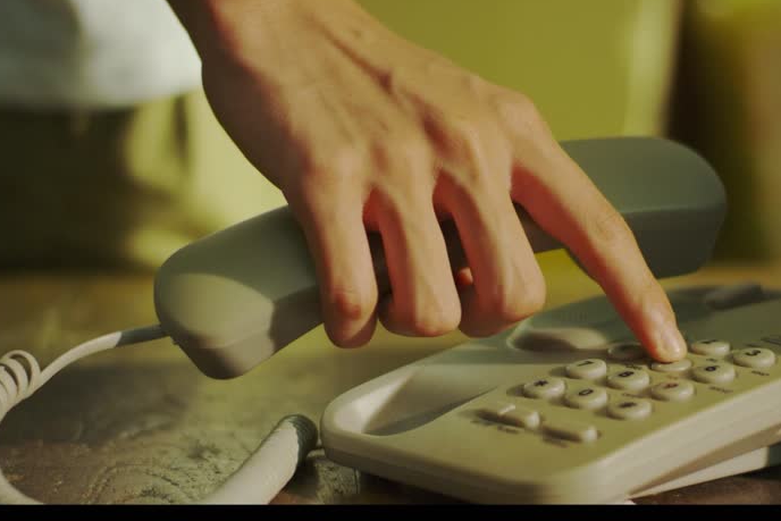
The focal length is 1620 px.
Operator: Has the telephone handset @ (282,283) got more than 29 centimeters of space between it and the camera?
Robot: Yes
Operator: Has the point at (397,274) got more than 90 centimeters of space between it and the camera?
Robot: No
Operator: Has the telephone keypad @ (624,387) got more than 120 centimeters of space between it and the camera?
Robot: No
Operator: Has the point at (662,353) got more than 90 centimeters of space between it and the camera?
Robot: No
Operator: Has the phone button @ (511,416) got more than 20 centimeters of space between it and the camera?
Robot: Yes
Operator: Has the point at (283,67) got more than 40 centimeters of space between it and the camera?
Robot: Yes
